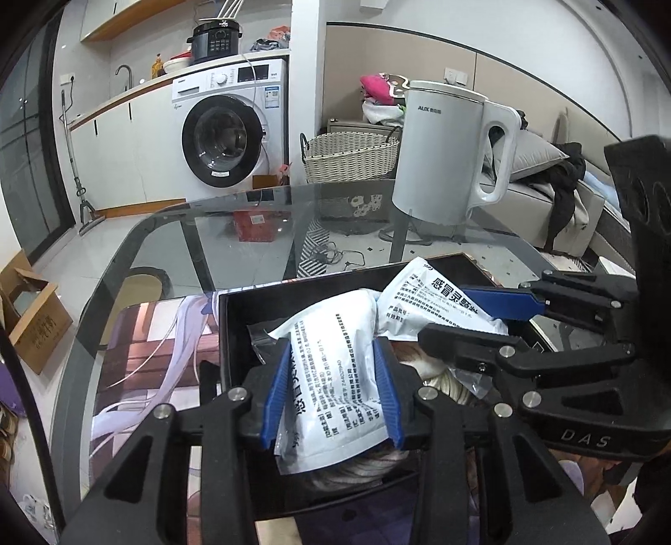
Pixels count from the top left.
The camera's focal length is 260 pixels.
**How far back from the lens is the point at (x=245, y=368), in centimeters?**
13.3 centimeters

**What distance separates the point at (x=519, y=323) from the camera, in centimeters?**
13.1 centimeters

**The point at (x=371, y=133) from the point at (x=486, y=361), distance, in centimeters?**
134.5 centimeters

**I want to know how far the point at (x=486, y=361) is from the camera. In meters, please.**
0.091 meters

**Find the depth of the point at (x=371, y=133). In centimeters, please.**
117.5 centimeters

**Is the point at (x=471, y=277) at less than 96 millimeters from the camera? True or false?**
False

